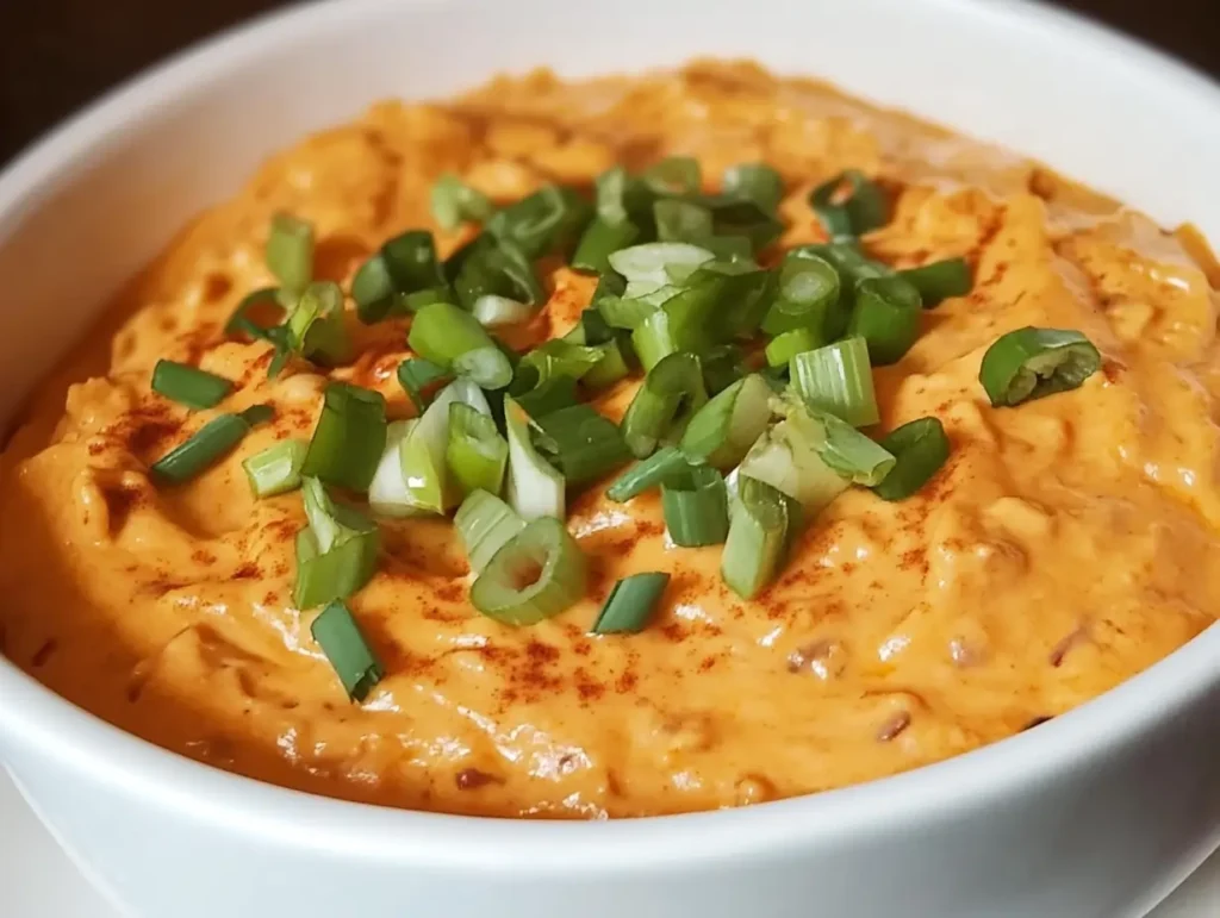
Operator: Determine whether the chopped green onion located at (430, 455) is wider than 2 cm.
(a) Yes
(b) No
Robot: (b) No
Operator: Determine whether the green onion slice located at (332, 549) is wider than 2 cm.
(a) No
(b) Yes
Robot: (a) No
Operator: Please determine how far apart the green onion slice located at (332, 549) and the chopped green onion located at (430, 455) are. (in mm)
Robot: 16 mm
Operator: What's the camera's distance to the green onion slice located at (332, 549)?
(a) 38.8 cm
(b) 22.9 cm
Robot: (b) 22.9 cm
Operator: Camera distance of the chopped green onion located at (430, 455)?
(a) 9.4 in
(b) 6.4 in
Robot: (a) 9.4 in
